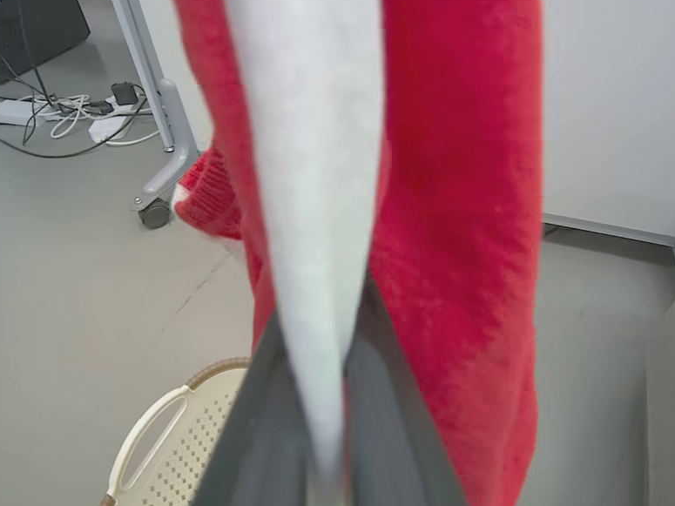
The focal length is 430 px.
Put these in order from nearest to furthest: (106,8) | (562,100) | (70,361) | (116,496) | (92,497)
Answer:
(116,496)
(92,497)
(562,100)
(70,361)
(106,8)

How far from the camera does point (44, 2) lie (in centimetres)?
159.1

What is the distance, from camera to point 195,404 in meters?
0.464

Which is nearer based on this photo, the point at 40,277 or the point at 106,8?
the point at 40,277

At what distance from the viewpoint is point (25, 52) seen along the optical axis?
4.903 feet

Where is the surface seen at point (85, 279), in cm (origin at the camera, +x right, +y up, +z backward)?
(-46.9, -4.9, -78.5)

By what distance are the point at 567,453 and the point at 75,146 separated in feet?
4.219

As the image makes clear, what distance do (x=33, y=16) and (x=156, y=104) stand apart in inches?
42.31

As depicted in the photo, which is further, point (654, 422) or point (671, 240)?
point (671, 240)

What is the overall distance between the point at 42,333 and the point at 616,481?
85.4cm

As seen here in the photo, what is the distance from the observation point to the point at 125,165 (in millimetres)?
1058

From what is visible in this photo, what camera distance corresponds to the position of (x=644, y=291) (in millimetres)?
689

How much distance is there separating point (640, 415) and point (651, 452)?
0.600 feet

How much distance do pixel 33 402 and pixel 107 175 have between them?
23.37 inches

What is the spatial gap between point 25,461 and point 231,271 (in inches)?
15.50

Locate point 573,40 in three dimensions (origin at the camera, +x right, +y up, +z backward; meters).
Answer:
(0.301, 0.271, -0.523)

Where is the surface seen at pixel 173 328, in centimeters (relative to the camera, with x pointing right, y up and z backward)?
(-26.7, -12.3, -69.6)

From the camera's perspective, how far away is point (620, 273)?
2.353ft

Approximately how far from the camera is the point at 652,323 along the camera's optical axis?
2.128 ft

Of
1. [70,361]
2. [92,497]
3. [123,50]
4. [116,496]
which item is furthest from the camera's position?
[123,50]

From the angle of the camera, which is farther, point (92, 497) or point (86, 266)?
point (86, 266)

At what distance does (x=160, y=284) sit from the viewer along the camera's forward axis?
0.767m

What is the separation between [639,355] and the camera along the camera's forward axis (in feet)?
2.013
